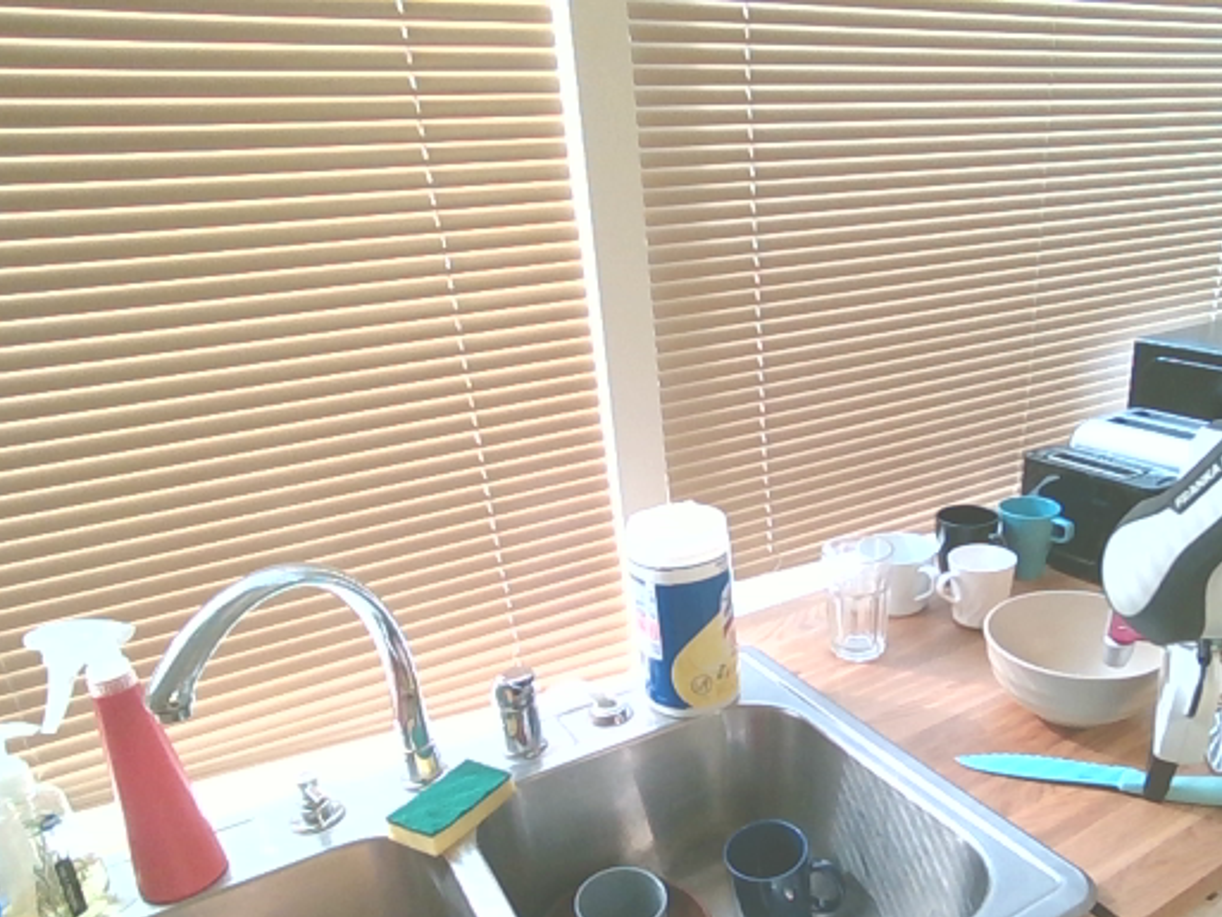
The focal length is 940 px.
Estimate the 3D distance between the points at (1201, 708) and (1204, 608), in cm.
13.6
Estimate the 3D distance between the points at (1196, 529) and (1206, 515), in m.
0.012
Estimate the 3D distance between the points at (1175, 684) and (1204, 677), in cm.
2.4
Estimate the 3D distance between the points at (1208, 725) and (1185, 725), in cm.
1.6
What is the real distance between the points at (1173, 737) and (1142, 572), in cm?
17.9
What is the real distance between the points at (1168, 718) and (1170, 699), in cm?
1.6
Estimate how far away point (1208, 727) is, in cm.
71.8
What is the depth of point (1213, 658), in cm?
74.1
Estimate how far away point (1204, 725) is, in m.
0.719
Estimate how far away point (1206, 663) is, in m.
0.707
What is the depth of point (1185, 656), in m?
0.744
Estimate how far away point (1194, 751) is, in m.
0.728
